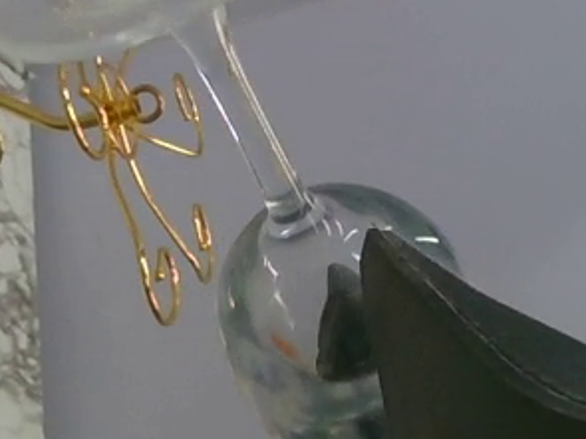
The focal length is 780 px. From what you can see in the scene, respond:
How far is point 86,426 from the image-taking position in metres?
0.95

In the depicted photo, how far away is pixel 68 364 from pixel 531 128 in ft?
2.06

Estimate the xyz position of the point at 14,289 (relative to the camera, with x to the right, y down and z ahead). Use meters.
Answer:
(-0.333, 0.083, 0.913)

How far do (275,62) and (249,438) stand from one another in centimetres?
47.3

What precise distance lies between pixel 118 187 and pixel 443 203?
0.40 m

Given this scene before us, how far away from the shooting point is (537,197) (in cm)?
91.4

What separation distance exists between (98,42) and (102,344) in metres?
0.90

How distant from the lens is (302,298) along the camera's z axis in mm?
183

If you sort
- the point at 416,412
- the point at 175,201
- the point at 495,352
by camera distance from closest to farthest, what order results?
1. the point at 495,352
2. the point at 416,412
3. the point at 175,201

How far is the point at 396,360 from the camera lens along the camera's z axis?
0.12m

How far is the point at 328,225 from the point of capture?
7.16 inches

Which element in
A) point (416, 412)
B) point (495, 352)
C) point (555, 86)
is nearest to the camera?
point (495, 352)

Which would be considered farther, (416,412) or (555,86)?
(555,86)

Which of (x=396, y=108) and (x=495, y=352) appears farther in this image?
(x=396, y=108)

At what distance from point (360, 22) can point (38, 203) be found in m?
0.49

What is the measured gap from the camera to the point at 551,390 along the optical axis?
0.254 ft

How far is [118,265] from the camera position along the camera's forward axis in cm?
99.8

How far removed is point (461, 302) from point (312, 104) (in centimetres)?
91.2

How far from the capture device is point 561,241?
89.6cm

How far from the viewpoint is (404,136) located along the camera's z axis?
3.175 ft

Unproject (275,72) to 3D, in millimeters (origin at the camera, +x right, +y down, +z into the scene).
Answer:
(-25, -196, 1027)

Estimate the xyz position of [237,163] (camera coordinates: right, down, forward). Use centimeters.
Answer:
(-7.3, -7.3, 100.6)
